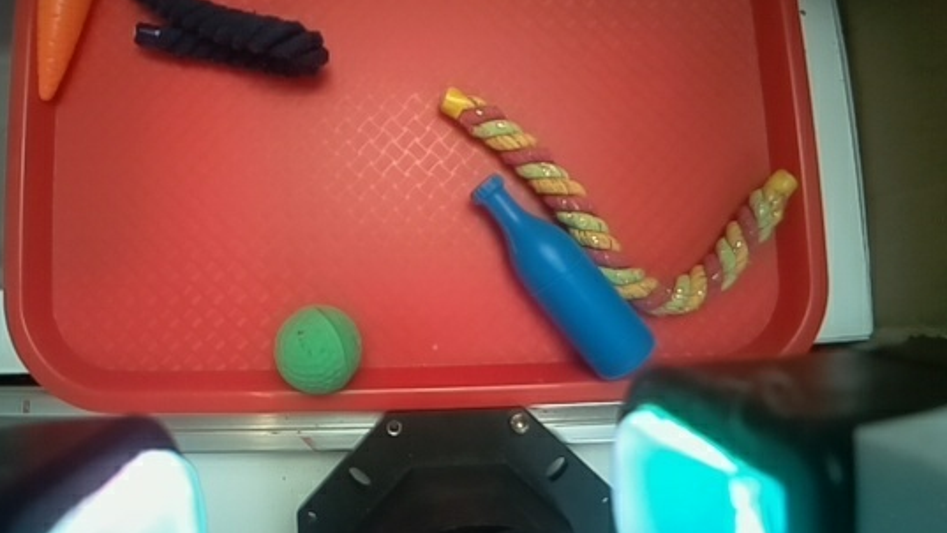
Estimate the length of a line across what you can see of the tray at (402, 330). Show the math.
True size: about 41.1 cm
Edge pixels: (9, 127), (807, 107)
Apparent size = sqrt((807 - 9)^2 + (127 - 107)^2) = 798 px
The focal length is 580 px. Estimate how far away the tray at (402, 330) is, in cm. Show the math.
Distance = focal length * true size / apparent size = 580 * 41.1 / 798 = 29.9 cm
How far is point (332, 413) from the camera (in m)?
0.289
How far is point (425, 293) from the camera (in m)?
0.295
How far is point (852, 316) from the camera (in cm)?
30.5
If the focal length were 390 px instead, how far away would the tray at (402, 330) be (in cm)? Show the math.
Distance = focal length * true size / apparent size = 390 * 41.1 / 798 = 20.1 cm
